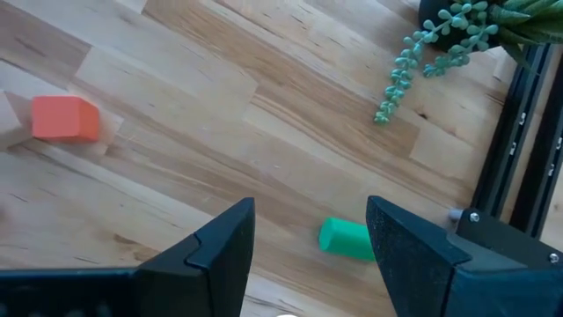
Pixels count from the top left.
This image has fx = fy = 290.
What is the camera-frame offset (left/right, up/down, forward/back) of the red-orange cube seen at (65, 115) relative to the green cylinder seen at (345, 241)? [cm] A rough figure will do. Count right and up and forward as positive.
=> -21, +10, -5
Judging by the picture, is the gripper right of the tan cube seen at (14, 104) or left of it?
=> right
Which direction in the image, down or up, should the green cylinder be moved toward the tan cube seen at (14, 104)?
=> up
Would going 8 cm forward take the gripper's fingertips beyond the tan cube seen at (14, 104)?
=> no
